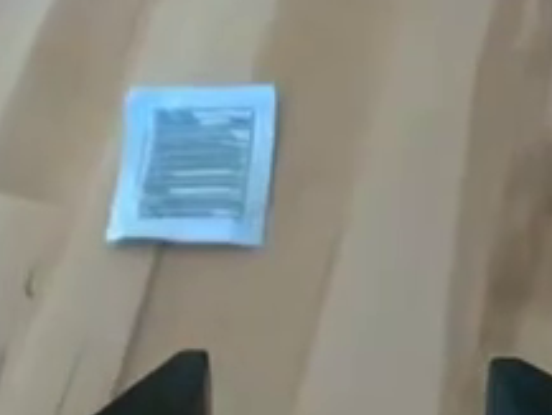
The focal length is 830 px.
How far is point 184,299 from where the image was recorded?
0.250 m

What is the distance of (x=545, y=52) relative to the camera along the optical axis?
26.6 centimetres

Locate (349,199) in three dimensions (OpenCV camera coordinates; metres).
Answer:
(0.023, -0.002, 0.255)

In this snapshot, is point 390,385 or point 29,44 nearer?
point 390,385

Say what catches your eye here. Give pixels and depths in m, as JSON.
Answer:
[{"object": "packet", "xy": [199, 166], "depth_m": 0.268}]

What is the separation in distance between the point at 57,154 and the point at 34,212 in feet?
0.074

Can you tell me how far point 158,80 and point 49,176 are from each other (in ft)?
0.165

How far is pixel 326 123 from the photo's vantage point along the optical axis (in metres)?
0.269

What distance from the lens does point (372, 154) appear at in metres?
0.261

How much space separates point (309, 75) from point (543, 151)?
0.080 m

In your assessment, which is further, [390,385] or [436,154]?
[436,154]

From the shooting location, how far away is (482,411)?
0.219 metres

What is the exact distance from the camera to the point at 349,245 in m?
0.248

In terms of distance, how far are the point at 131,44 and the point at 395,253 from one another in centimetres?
12.6

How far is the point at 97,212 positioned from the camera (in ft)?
0.885

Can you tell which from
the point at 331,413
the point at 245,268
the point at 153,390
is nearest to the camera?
the point at 153,390

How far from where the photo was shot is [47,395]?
24.4 cm

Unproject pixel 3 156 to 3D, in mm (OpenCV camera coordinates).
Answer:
(-94, -17, 287)
